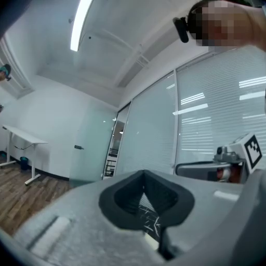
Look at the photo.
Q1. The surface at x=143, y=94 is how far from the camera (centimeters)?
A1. 132.9 cm

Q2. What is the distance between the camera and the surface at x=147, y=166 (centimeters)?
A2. 75.8 cm

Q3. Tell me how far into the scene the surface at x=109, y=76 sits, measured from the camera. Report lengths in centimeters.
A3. 225.3 cm

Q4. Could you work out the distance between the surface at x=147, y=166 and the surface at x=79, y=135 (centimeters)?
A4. 176.6 cm

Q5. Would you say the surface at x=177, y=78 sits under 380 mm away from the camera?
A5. no

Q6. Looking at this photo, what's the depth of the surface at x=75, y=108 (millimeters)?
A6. 1756 mm

